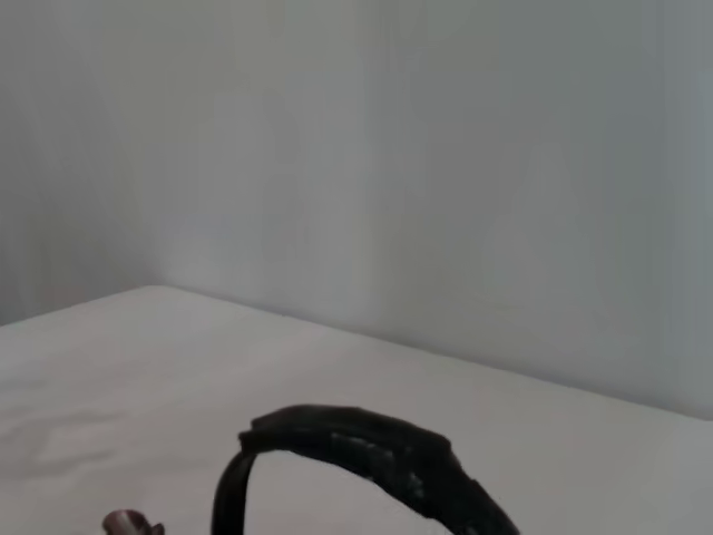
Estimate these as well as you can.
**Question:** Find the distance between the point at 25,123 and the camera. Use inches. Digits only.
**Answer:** 42.1

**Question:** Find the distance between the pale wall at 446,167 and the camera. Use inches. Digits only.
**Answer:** 22.4

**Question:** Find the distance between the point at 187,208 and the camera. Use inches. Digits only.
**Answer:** 33.0

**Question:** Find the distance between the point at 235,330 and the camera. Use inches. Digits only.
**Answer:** 28.2

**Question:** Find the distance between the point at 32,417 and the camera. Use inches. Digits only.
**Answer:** 21.7

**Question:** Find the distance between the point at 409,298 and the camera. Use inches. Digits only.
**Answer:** 25.1

